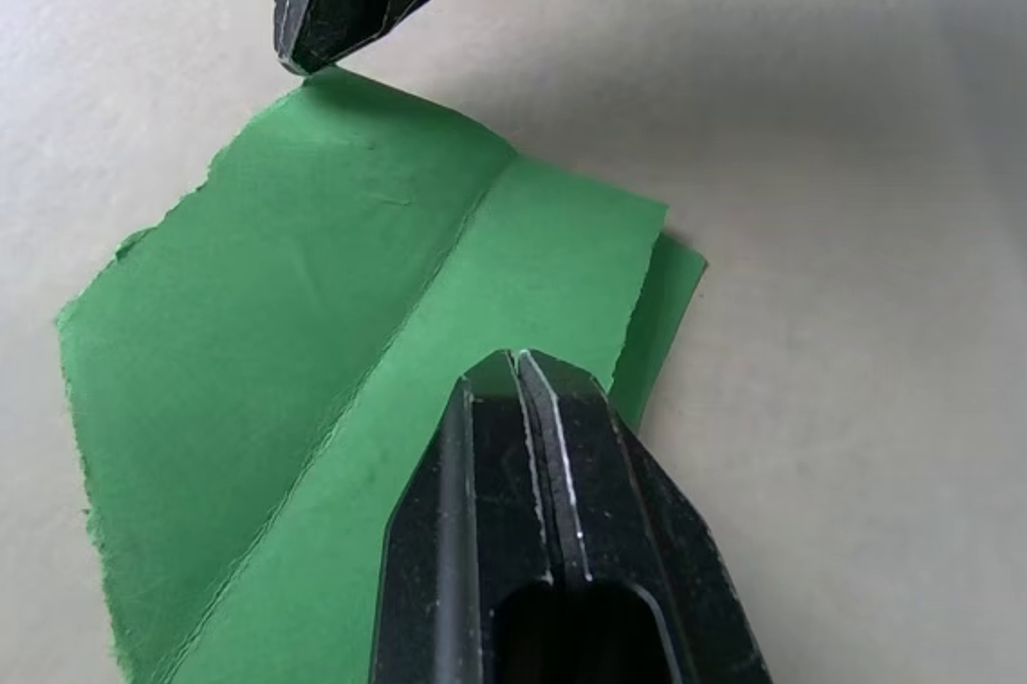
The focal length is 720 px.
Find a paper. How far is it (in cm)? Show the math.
Position in the image: (268, 351)
Endpoints: (115, 641), (524, 160)
Size in the image = sqrt((524 - 115)**2 + (641 - 160)**2) = 631 px
True size ~ 10.5 cm
Depth = focal length * true size / size in the image = 720 * 10.5 / 631 = 12.0 cm
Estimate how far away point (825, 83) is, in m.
0.173
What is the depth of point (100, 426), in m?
0.104
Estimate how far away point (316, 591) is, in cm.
8.9
